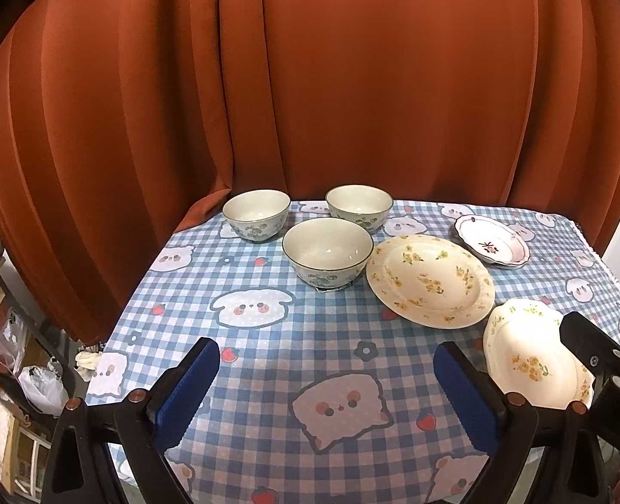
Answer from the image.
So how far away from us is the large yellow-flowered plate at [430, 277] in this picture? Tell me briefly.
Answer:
Roughly 39.0cm.
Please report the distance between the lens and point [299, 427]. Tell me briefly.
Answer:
The depth is 22.9cm.
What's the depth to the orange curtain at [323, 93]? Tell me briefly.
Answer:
Estimated at 45.6cm.
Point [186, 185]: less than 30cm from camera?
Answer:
No
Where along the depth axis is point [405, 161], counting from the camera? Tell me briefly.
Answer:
Somewhere near 55.0cm.
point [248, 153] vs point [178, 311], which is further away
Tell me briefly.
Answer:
It would be point [248, 153].
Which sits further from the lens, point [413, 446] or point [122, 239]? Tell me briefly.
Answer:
Point [122, 239] is further away.
